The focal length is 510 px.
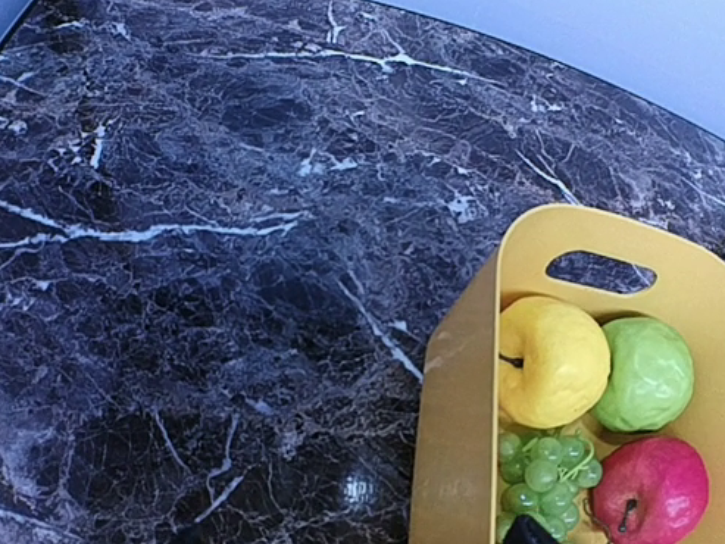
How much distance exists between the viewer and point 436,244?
1.137ft

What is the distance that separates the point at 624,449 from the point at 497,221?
0.621 feet

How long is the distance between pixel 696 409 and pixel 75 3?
1.974ft

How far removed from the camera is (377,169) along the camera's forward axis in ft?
1.193

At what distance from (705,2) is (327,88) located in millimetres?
462

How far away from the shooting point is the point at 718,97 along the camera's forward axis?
0.552 meters

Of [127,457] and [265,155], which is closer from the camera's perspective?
[127,457]

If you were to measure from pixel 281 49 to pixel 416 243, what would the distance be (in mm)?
207

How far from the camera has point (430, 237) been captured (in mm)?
348

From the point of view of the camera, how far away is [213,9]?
1.324 ft

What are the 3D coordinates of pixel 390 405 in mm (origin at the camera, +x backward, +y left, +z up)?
(-287, -16, -77)

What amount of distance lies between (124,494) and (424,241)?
246mm

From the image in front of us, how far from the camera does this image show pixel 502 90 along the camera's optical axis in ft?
1.487

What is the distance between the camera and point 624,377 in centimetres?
26.8

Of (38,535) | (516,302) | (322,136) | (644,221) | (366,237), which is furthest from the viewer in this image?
(644,221)

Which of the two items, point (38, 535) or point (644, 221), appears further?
point (644, 221)

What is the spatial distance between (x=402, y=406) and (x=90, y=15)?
0.414 metres

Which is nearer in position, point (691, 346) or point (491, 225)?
point (691, 346)

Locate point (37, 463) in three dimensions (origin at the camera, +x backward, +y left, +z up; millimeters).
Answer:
(-216, 172, -102)

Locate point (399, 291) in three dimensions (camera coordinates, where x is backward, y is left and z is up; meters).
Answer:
(-0.322, -0.023, -0.013)

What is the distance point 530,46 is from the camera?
1.742 feet

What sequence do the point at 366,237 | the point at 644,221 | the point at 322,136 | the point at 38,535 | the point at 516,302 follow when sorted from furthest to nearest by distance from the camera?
the point at 644,221, the point at 322,136, the point at 366,237, the point at 516,302, the point at 38,535

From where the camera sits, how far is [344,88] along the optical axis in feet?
1.293
